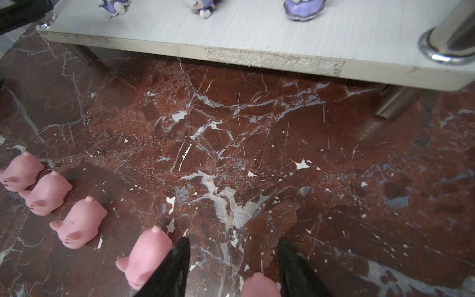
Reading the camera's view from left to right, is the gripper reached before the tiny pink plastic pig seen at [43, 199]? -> no
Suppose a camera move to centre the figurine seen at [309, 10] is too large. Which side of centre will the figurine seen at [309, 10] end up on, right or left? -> left
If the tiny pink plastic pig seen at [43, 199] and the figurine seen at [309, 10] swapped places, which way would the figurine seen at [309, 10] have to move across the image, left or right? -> left
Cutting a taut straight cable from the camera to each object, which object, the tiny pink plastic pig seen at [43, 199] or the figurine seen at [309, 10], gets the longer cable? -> the tiny pink plastic pig
